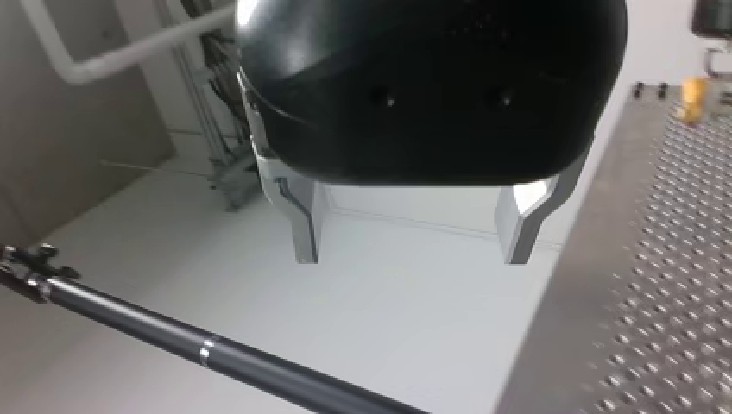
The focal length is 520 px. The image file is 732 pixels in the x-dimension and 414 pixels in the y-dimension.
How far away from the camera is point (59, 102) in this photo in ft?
7.388

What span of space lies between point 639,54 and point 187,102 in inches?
78.43

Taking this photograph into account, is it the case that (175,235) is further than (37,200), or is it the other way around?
(37,200)

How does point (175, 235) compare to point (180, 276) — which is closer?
point (180, 276)

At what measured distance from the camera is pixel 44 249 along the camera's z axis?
0.634m

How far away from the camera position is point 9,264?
1.953 feet

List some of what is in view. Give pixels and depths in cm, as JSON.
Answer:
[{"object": "dark post", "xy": [214, 354], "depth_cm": 46.6}]

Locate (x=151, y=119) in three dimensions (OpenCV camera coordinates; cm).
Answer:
(-108.9, -48.9, 261.5)

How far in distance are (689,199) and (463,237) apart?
48.49 inches

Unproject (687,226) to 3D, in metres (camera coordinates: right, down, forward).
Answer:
(0.282, 0.008, 0.468)

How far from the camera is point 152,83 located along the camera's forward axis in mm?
2524

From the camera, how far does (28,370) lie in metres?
1.588

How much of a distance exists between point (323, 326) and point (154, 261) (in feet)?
2.671

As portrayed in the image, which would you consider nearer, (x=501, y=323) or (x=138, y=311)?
(x=138, y=311)

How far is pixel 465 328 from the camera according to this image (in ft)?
4.599

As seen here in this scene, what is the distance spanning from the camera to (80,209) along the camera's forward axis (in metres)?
2.392

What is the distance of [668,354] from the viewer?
356mm

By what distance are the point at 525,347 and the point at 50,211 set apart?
2437 millimetres
